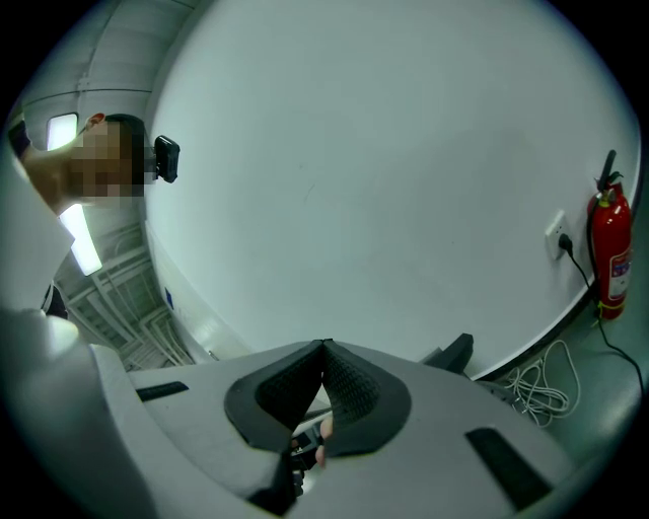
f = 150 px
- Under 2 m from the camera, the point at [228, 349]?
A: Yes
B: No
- A
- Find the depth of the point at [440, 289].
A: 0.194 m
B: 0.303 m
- B
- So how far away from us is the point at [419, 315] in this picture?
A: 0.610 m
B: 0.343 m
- B
